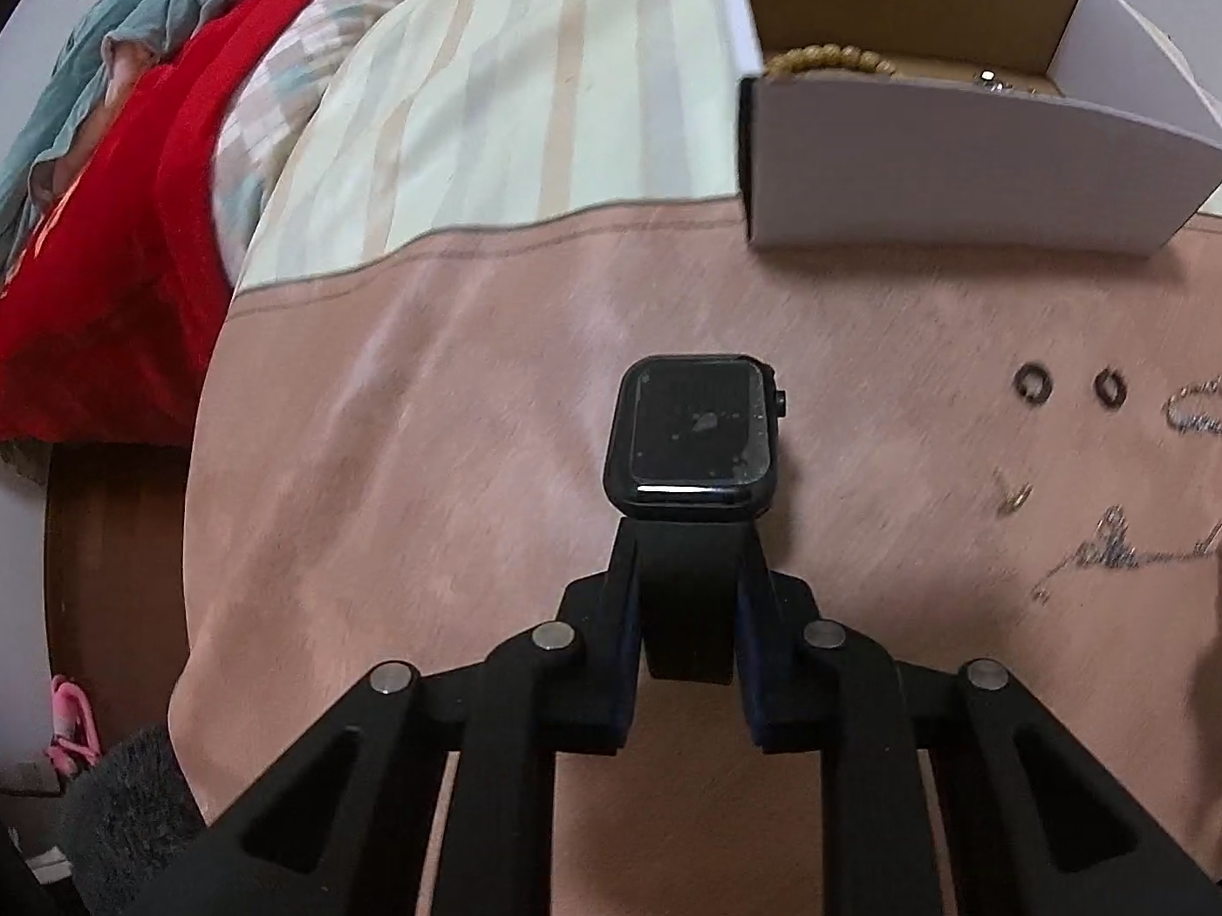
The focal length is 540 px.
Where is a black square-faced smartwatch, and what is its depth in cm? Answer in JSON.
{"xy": [691, 452], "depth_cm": 10.3}
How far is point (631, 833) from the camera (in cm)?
11.2
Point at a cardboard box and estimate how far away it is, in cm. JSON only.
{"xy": [1103, 160], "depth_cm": 11.4}
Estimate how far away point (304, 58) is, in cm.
23.4
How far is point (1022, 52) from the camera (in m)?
0.188
